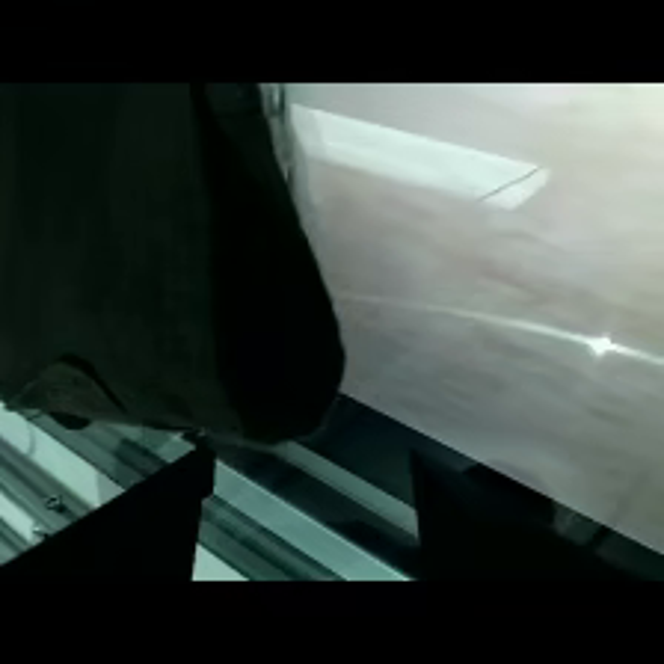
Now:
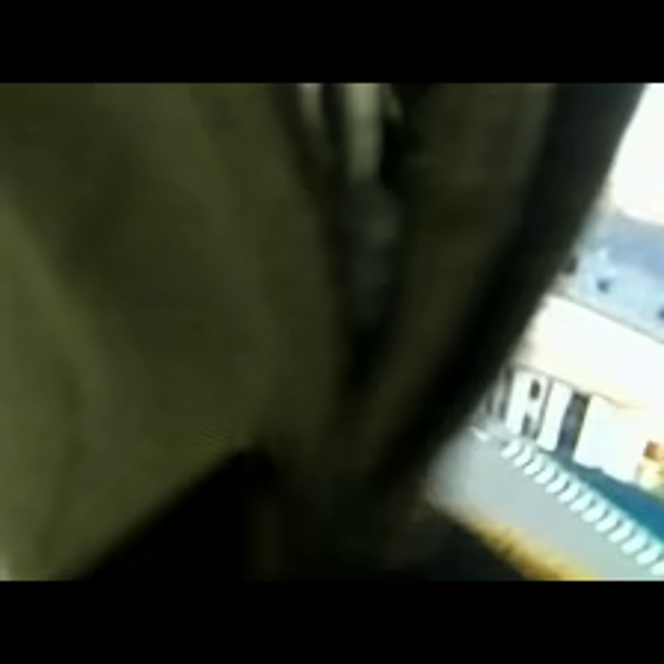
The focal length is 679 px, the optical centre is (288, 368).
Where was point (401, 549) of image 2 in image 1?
on the gripper
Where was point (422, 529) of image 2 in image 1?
on the gripper
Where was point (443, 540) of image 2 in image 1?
on the gripper
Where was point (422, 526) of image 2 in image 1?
on the gripper
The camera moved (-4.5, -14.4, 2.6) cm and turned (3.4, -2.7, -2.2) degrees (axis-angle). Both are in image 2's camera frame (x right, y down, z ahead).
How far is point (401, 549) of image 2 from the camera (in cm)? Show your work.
Same point in image 1: it moves with the camera, so can't triangulate
Depth by eye ≈ 11.6 cm
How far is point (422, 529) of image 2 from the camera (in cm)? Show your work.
Same point in image 1: it moves with the camera, so can't triangulate
Depth by eye ≈ 11.9 cm
